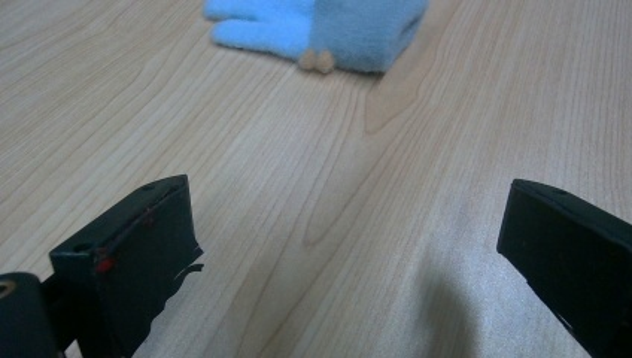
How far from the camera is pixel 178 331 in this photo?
107 mm

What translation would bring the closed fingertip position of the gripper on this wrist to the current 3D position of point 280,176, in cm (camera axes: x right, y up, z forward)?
(-2.4, 0.9, 2.4)

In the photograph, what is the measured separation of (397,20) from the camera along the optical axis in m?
0.157

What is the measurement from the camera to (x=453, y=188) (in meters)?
0.131

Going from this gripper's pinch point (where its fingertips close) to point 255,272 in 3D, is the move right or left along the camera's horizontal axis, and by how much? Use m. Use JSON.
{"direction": "left", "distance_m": 0.031}

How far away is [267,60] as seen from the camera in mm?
177

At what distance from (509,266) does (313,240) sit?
70mm

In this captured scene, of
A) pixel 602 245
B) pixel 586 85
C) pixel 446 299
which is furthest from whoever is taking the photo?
pixel 586 85

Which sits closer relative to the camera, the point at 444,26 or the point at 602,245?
the point at 602,245

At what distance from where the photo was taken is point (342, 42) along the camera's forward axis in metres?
0.160

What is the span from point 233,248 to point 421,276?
69 millimetres

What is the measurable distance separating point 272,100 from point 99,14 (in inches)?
5.72

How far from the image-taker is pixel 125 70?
178 millimetres

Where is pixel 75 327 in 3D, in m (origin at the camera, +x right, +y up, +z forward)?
(-0.045, -0.028, 0.060)

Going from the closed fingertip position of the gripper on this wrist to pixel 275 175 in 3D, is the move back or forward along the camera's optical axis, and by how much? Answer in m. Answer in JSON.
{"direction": "forward", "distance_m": 0.024}

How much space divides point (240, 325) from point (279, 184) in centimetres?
5.5

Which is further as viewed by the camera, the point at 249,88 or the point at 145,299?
the point at 249,88

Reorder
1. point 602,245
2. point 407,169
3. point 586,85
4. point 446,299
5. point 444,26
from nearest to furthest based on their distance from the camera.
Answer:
point 602,245 < point 446,299 < point 407,169 < point 586,85 < point 444,26

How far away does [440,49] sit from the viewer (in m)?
0.175

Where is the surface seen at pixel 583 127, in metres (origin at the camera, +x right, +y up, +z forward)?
(0.120, 0.023, 0.144)

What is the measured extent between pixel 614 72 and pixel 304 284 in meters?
0.184

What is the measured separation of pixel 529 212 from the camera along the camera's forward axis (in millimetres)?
79

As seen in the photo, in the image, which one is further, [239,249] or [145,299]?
[239,249]

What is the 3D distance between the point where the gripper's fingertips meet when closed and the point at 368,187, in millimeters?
23

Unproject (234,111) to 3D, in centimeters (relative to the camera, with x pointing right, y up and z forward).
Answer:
(-4.0, 3.3, 15.8)

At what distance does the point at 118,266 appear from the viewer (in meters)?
0.062

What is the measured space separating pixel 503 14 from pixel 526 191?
0.161m
